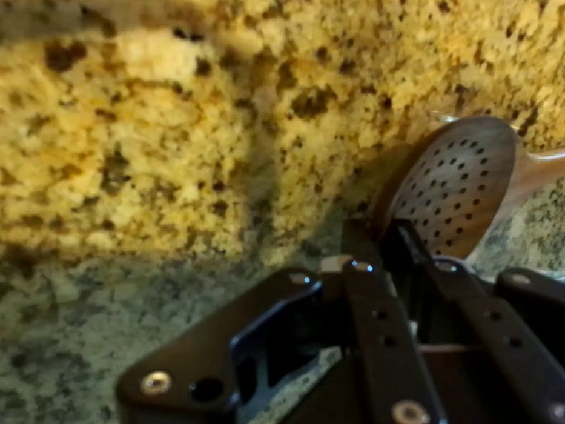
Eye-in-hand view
Query: the depth at point (9, 299) in centimeters?
Result: 14.3
Query: the depth at point (143, 216) in centimeters?
Result: 15.2
Query: the depth at point (387, 143) in centimeters?
Result: 18.7
Query: the depth at point (295, 72) in centimeters?
Result: 15.6
Query: the depth at point (225, 145) in centimeters?
Result: 15.5
Query: the depth at point (501, 333) in centimeters?
Result: 8.7
